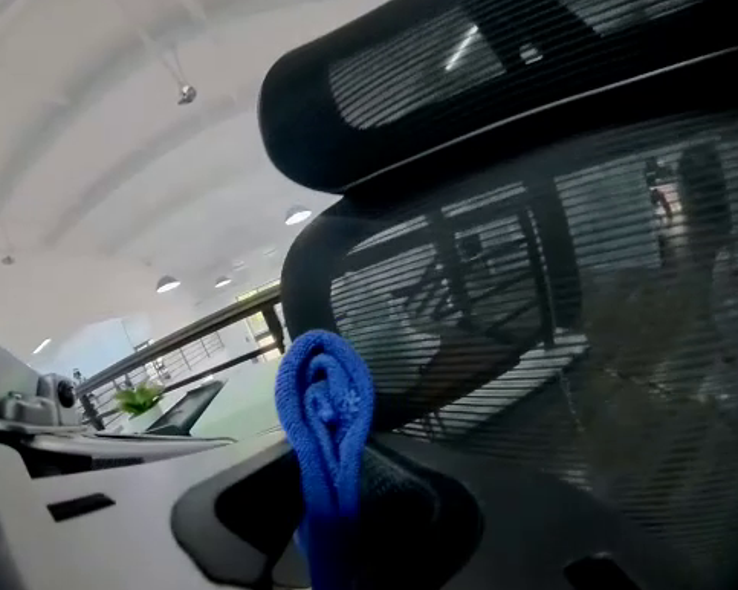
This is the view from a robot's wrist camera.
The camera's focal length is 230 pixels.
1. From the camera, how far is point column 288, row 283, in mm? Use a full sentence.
From the lens, point column 288, row 283 is about 198 millimetres away.
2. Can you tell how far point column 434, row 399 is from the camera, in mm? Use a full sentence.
Point column 434, row 399 is at a depth of 140 millimetres.
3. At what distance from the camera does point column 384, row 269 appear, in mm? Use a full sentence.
Along the camera's viewing axis, point column 384, row 269 is 154 millimetres out.
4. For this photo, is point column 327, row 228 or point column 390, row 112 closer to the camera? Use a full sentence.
Of point column 327, row 228 and point column 390, row 112, nearest the camera position is point column 390, row 112.
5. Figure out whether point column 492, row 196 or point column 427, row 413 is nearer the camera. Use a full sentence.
Checking point column 427, row 413 against point column 492, row 196, the one with less depth is point column 492, row 196.
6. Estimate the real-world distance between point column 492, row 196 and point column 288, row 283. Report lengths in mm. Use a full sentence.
The straight-line distance between point column 492, row 196 and point column 288, row 283 is 166 millimetres.
